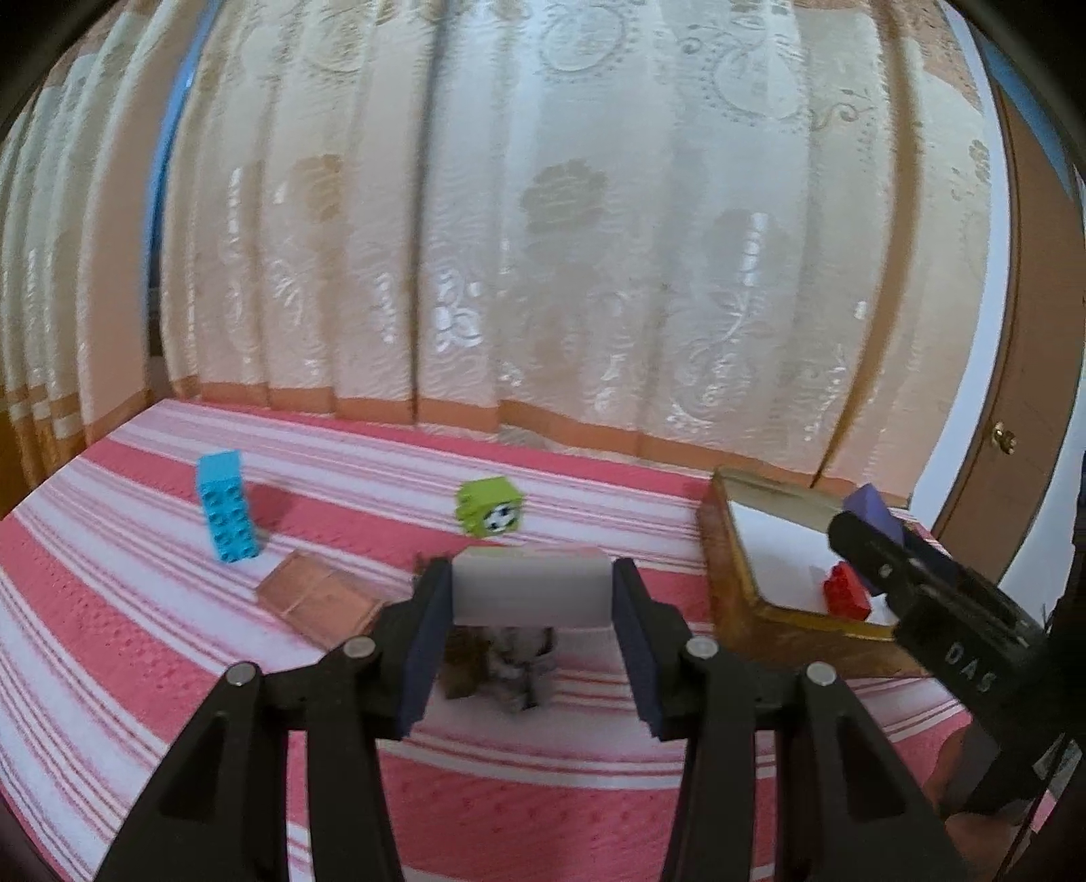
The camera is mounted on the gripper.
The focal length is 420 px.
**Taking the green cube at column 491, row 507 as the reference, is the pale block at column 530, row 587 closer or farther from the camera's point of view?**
closer

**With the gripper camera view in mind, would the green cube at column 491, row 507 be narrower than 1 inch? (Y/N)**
N

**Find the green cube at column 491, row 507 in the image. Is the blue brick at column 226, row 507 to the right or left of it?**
left

